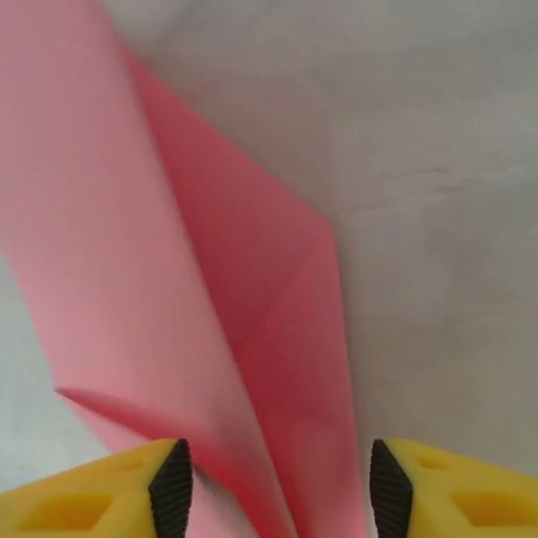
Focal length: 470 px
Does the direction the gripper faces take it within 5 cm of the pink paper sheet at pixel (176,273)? Yes
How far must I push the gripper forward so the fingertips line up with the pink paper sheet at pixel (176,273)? 0.046 m
